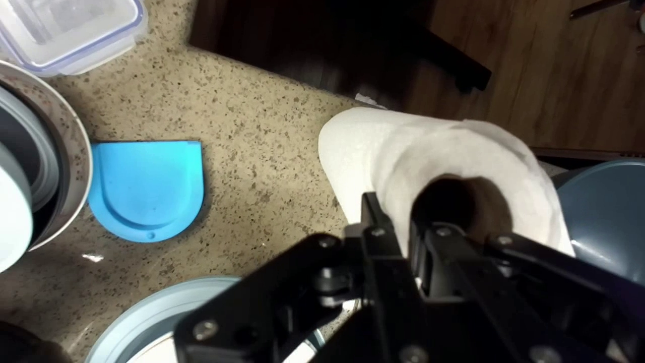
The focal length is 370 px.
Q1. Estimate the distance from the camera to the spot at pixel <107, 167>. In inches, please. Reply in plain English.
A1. Estimated at 14.4 inches.

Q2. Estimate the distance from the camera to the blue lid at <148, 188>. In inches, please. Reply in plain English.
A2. Estimated at 14.8 inches.

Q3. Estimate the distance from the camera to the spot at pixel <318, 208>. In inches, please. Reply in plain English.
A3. Estimated at 16.9 inches.

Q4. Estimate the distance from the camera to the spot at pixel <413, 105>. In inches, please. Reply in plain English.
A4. Estimated at 54.0 inches.

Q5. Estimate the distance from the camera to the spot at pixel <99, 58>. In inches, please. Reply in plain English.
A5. Estimated at 12.5 inches.

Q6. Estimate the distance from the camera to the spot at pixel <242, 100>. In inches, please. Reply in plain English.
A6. Estimated at 15.5 inches.

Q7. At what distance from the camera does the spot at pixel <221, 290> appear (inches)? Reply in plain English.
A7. The depth is 11.9 inches.

